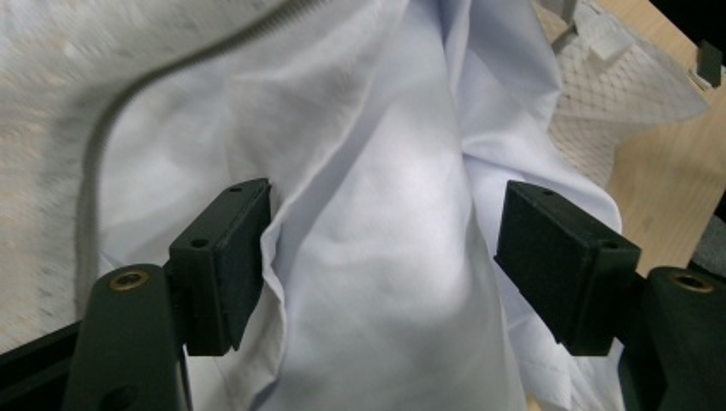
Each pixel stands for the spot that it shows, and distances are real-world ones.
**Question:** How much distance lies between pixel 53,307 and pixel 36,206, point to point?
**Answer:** 4 centimeters

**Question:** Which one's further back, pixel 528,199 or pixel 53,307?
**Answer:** Pixel 53,307

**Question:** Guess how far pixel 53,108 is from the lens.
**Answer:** 14 centimeters

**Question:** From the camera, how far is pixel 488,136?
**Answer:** 15 centimeters

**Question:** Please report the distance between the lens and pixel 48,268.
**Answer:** 13 centimeters

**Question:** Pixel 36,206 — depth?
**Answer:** 13 centimeters

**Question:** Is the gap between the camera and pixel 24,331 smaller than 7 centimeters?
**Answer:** No

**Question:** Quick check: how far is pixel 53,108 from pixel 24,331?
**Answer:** 8 centimeters

